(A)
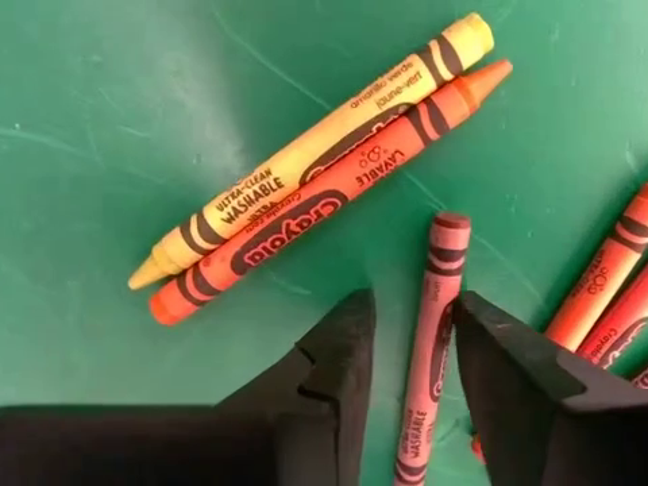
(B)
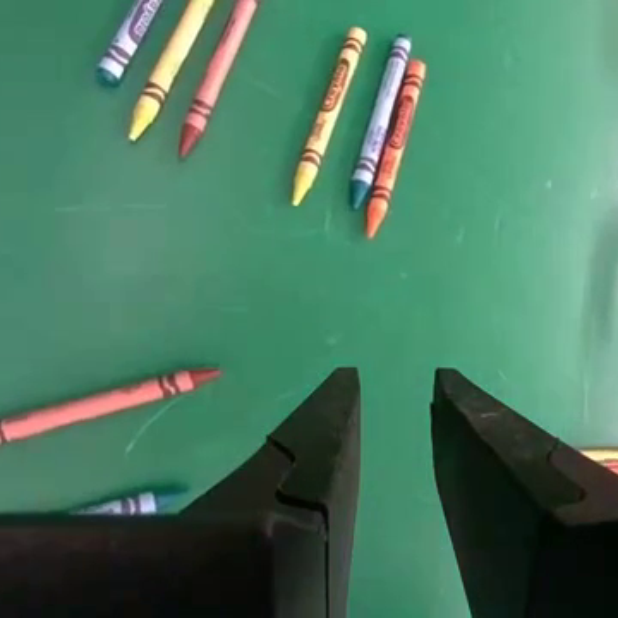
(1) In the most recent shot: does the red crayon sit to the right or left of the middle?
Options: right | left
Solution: left
